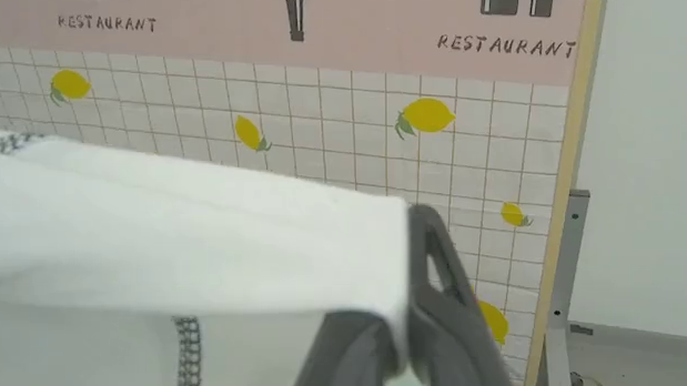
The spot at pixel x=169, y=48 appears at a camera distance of 32.4 inches.
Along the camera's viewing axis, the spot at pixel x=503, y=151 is 28.7 inches out.
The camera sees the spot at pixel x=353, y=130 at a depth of 31.1 inches.
